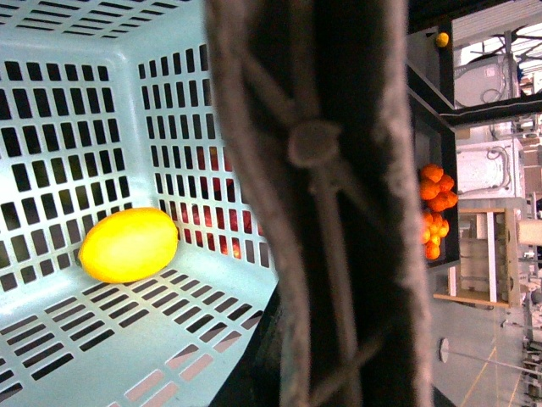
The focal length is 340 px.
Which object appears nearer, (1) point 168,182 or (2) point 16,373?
(2) point 16,373

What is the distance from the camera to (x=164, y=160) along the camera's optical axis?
0.327m

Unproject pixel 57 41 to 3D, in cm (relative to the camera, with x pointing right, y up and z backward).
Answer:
(-16.6, 13.0, -26.1)

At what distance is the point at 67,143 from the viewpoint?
0.284 m

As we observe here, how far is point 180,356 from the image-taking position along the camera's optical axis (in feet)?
0.788

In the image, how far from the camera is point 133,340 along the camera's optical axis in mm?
255

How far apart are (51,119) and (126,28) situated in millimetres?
95

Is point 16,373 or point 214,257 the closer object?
point 16,373

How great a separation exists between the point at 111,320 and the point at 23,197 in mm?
120

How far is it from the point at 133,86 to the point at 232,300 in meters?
0.215

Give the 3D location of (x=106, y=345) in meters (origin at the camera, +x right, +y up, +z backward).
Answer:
(-0.123, -0.102, -0.250)

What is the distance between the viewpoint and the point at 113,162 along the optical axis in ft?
1.029

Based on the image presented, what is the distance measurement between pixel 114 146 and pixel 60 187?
60 millimetres

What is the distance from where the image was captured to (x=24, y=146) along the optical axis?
26.0 cm

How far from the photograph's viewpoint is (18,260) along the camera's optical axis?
272 millimetres

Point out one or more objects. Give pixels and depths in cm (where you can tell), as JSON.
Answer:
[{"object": "blurred brown-grey band", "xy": [322, 203]}, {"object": "lemon", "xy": [129, 245], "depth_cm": 30.5}]

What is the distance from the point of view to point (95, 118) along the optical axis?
0.299 metres
